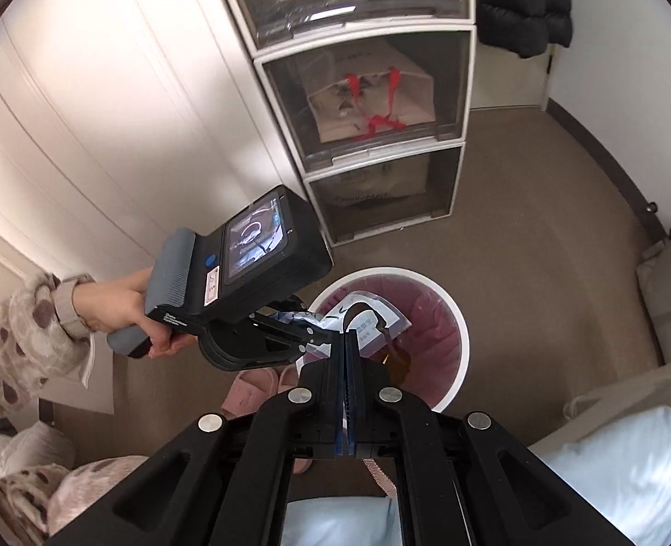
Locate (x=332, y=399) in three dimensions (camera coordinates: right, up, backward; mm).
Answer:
(-1, -40, -83)

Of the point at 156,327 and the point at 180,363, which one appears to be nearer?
the point at 156,327

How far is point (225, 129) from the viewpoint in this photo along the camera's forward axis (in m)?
0.381

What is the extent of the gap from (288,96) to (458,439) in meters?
0.534

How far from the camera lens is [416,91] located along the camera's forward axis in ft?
1.618

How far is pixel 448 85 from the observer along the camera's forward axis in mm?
452

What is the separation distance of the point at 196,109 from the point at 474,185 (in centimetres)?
82.7

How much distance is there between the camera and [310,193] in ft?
2.000

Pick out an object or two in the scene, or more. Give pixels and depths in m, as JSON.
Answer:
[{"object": "bin", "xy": [461, 332], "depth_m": 0.376}, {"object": "plastic bag", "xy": [369, 316], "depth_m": 0.266}]

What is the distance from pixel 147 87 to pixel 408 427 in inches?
18.38

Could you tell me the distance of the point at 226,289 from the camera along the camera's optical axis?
0.152m

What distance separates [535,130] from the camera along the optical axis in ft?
2.948

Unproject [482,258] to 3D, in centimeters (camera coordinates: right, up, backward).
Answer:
(40.5, 3.9, -70.8)

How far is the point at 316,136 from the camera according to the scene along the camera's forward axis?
21.71 inches

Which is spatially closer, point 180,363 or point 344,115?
point 344,115

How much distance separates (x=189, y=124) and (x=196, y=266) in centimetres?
31.6

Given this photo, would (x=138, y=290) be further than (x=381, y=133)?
No

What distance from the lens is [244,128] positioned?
0.389 m
